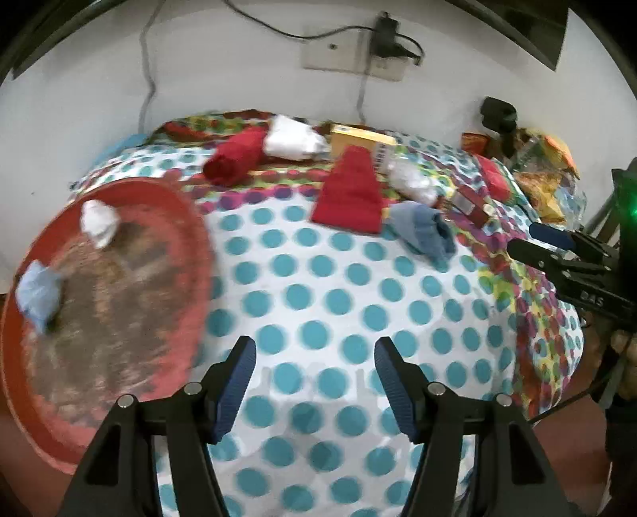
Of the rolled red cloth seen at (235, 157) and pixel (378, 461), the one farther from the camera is the rolled red cloth seen at (235, 157).
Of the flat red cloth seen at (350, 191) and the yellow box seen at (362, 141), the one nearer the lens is the flat red cloth.
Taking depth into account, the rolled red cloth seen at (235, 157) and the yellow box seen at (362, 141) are 161 millimeters apart.
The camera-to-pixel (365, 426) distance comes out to 149 millimeters.
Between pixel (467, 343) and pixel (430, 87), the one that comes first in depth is pixel (467, 343).
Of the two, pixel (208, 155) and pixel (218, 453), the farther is pixel (208, 155).
